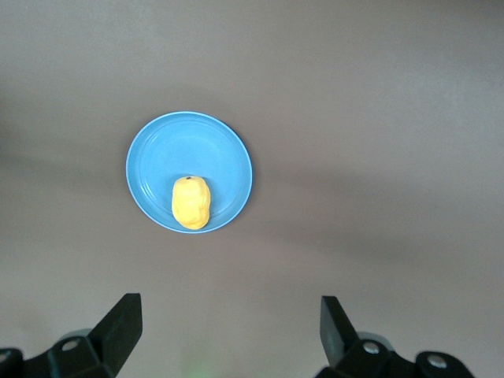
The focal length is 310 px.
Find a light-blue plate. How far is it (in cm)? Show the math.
Pixel: (179, 145)
Opposite edges: (126, 172), (251, 172)
Size in pixels = 251 - 126 = 125 px
Actual size ~ 19.9 cm
Depth = focal length * actual size / size in pixels = 310 * 19.9 / 125 = 49.4 cm
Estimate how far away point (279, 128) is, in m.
0.48
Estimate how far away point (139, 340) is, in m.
0.60
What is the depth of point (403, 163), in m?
0.50
